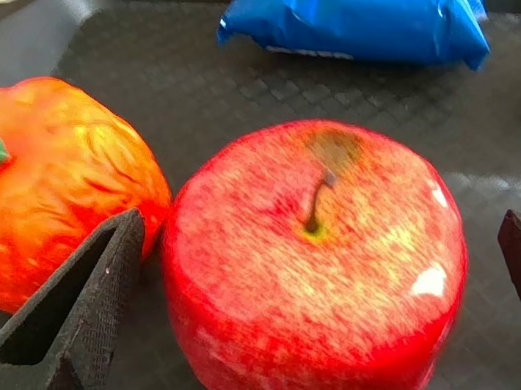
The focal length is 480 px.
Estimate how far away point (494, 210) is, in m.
0.189
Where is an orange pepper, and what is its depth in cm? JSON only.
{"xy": [27, 192], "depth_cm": 14.0}
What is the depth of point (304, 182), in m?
0.112
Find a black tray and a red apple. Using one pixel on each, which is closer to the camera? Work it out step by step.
Black tray: at (474, 155), depth ≈ 20.3 cm
Red apple: at (312, 273), depth ≈ 10.1 cm
Depths: 10.1 < 20.3
Answer: red apple
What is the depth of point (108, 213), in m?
0.147
